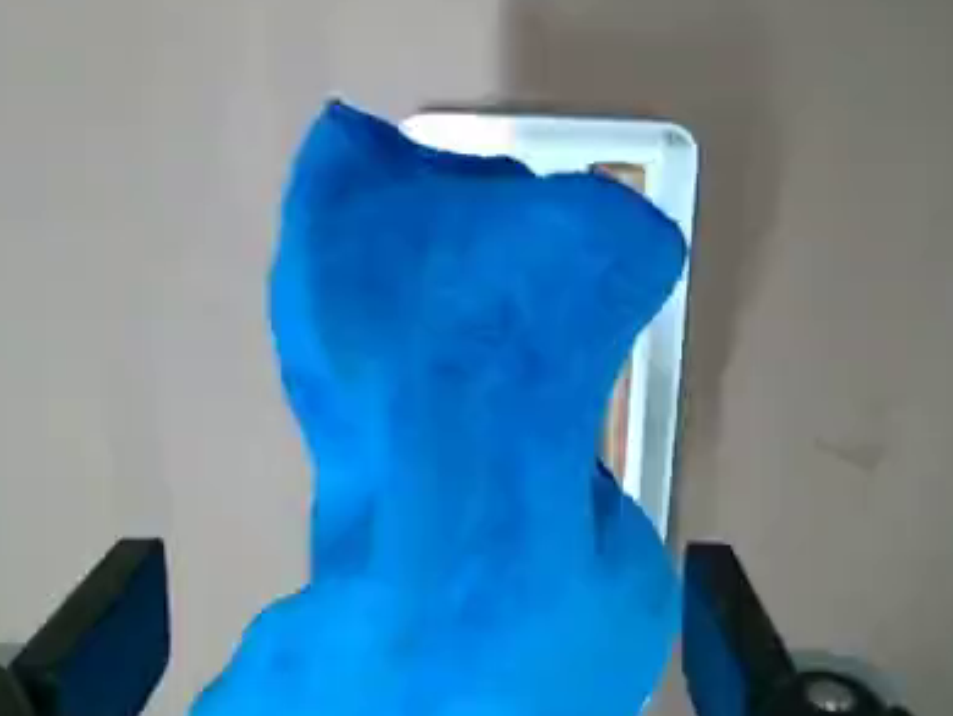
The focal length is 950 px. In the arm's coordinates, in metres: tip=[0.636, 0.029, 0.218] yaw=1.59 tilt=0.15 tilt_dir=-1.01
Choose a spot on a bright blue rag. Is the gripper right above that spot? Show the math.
Bright blue rag: pixel (472, 643)
Where the gripper would land: (474, 447)
Offset right in the picture ≈ -0.001 m
Offset up in the picture ≈ -0.047 m
Picture right, in the arm's axes = (cos(yaw), sin(yaw)) = (cos(1.59), sin(1.59)) = (-0.019, 1.000)
Picture up, in the arm's axes = (-sin(yaw), cos(yaw)) = (-1.000, -0.019)
Move = offset right × picture right + offset up × picture up = -0.001 × (-0.019, 1.000) + (-0.047) × (-1.000, -0.019) = (0.047, 0.000) m
Goal = tip + move = (0.636, 0.029) + (0.047, 0.000) = (0.683, 0.029) m
Distance to move = √(0.047² + 0.000²) = 0.047 m
Lined up (within 0.02 m)? 0.047 ≥ 0.02, so no
